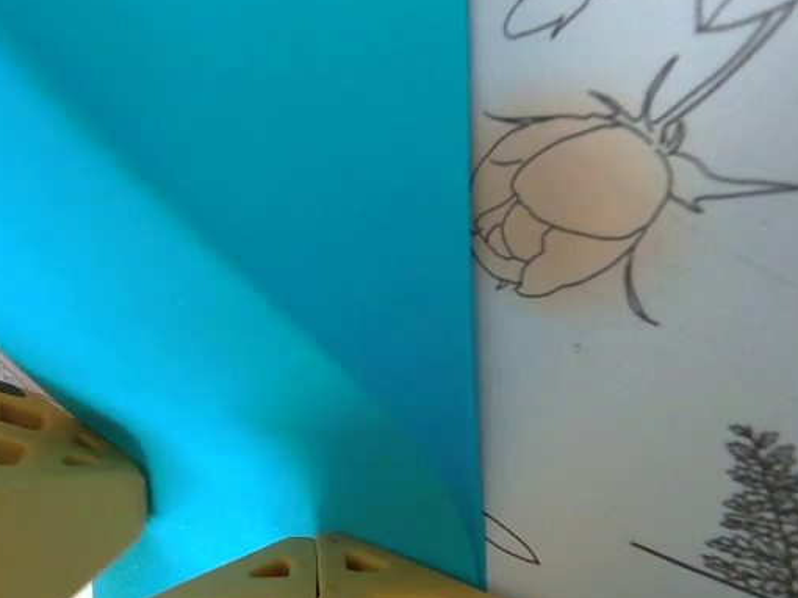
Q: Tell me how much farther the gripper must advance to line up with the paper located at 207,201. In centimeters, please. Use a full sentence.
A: The remaining forward travel before the fingers are even with the paper located at 207,201 is 1.9cm.
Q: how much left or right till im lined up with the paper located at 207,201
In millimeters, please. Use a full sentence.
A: To line the gripper up with the paper located at 207,201, it needs to move 16mm to the left.
